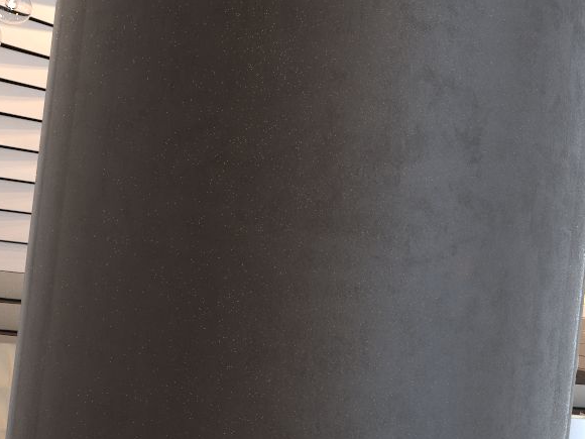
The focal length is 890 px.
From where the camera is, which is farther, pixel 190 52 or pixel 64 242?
pixel 64 242

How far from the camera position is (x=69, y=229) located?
1.65 ft

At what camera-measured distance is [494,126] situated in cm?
47

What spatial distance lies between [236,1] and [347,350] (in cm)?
18

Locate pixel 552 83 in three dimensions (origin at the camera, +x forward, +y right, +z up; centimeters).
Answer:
(49, 14, 8)

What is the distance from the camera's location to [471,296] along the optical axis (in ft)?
1.51

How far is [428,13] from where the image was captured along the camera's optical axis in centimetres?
45

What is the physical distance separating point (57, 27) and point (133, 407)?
9.6 inches

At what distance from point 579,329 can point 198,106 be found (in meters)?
0.28

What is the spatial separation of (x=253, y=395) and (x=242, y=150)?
122mm

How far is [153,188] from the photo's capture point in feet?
1.53

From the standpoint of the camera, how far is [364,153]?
1.46 ft

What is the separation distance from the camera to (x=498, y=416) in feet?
1.54

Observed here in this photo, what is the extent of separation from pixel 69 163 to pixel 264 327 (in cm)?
16

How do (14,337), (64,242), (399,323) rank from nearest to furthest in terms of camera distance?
1. (399,323)
2. (64,242)
3. (14,337)

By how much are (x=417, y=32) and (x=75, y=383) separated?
26cm

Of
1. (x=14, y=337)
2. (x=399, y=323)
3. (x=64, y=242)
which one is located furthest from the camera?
(x=14, y=337)

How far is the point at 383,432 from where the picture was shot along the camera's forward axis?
0.44 meters

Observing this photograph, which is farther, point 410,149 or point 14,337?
point 14,337

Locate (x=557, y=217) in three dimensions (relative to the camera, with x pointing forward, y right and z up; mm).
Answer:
(500, 151, 1)

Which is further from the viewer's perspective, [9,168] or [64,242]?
[9,168]

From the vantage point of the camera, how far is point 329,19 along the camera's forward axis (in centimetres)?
45

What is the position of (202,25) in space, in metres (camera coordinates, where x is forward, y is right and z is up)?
(0.46, -0.05, 0.10)
